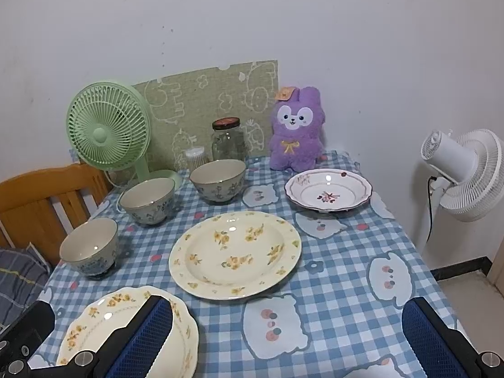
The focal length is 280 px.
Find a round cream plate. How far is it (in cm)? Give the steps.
Pixel: (237, 255)
Endpoints: (168, 264), (301, 247)
Size in pixels = √((301 − 168)² + (264 − 247)²) = 134 px
Real size ≈ 20.5 cm
Depth = focal length × real size ÷ size in pixels = 280 × 20.5 ÷ 134 = 42.8 cm
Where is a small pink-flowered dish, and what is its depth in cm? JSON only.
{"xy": [328, 189], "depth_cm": 60.4}
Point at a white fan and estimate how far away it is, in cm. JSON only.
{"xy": [468, 174], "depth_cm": 65.7}
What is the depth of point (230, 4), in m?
0.545
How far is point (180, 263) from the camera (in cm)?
39.9
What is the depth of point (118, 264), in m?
0.452
